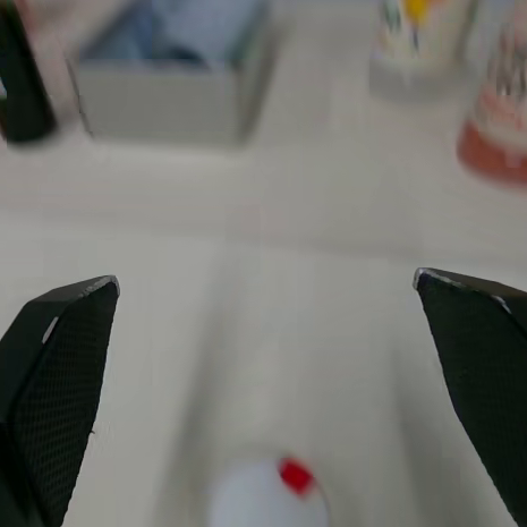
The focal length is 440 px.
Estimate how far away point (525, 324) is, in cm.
6.8
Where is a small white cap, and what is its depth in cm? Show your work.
Pixel: (266, 499)
Endpoints: (210, 493), (322, 493)
Size in pixels = 322 - 210 = 112 px
Physical size ≈ 3.4 cm
Depth = focal length × physical size / size in pixels = 440 × 3.4 / 112 = 13.4 cm
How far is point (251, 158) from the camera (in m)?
0.274
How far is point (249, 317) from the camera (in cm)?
19.2
